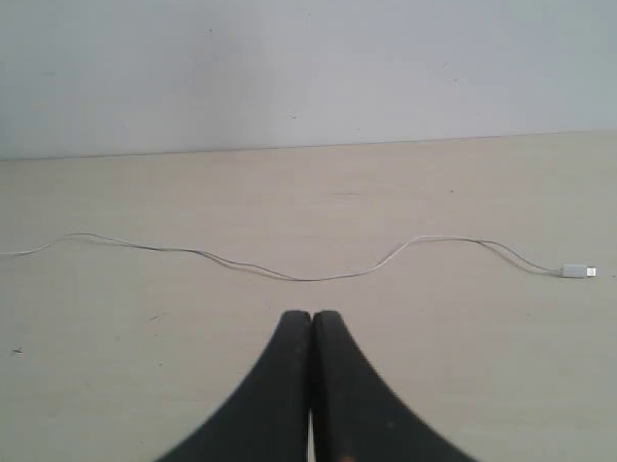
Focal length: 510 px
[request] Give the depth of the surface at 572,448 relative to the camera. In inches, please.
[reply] 11.6
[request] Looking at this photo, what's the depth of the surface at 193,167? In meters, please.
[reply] 0.676
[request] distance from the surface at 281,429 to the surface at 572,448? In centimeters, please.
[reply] 28.7
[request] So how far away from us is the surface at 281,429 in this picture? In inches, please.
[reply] 2.8
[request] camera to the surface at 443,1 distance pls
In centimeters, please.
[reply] 56.5
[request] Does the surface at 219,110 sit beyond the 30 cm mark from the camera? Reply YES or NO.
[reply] YES.
